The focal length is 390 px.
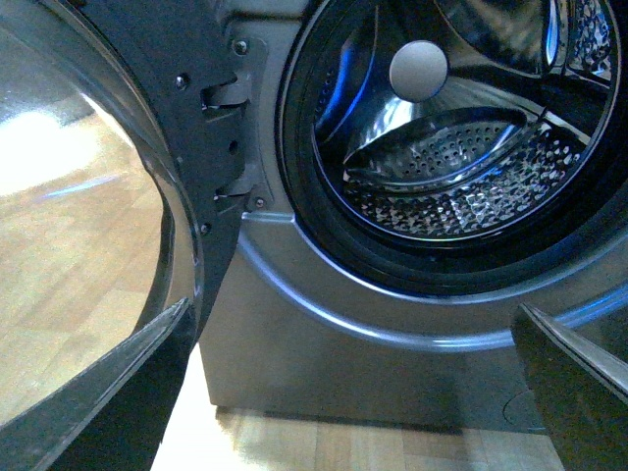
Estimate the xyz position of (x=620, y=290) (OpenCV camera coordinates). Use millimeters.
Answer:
(339, 55, 429)

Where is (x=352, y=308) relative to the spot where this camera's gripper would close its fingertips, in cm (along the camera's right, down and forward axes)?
(3.7, 6.4, 37.7)

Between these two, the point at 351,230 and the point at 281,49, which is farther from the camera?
the point at 351,230

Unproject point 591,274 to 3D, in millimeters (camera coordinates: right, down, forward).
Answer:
(302, 36, 422)

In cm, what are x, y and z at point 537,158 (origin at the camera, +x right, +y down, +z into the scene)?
(40.6, -15.0, 70.6)

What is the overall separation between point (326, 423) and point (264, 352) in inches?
7.17

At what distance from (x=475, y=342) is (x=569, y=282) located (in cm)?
12.7

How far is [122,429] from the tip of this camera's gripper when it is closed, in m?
0.057

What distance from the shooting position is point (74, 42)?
7.00 inches

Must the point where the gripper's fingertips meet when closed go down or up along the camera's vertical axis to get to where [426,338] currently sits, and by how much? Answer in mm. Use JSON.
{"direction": "down", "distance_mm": 103}

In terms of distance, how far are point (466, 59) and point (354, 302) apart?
1.701 ft

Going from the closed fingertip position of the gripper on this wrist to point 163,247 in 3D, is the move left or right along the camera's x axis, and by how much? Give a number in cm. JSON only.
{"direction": "left", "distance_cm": 11.6}

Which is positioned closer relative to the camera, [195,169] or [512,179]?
[195,169]

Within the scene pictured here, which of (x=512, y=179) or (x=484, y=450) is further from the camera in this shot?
(x=512, y=179)

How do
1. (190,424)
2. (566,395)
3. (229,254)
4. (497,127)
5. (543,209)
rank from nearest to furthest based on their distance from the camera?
1. (566,395)
2. (229,254)
3. (543,209)
4. (190,424)
5. (497,127)

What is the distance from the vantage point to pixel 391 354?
1.673 feet

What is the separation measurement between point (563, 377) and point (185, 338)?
0.083 meters

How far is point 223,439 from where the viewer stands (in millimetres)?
585

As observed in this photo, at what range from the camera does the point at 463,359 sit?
1.648 ft

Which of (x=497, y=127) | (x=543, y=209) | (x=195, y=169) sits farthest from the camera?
(x=497, y=127)

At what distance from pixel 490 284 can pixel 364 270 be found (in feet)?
0.489

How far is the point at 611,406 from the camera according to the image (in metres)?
0.069

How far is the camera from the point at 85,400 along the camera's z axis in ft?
0.210

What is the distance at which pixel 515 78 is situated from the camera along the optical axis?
723 mm

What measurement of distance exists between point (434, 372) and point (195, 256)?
0.404 metres

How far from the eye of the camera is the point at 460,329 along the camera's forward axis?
0.482m

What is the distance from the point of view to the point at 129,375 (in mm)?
70
